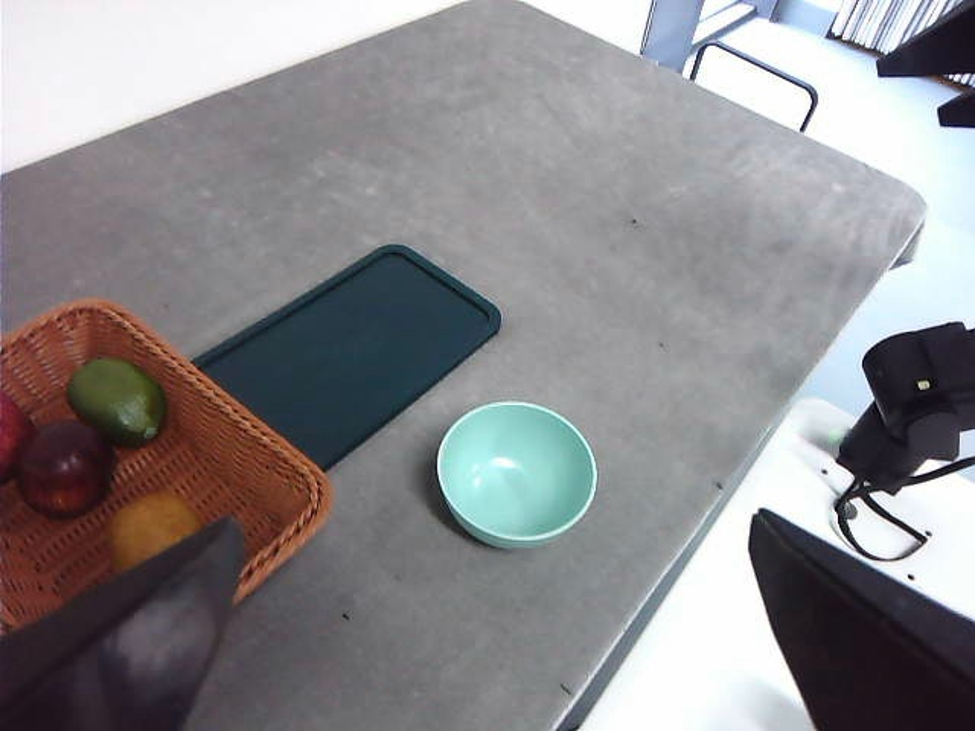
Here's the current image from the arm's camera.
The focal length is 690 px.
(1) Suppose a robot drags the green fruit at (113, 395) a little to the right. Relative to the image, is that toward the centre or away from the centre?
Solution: Toward the centre.
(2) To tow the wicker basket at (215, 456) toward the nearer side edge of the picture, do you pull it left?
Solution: Yes.
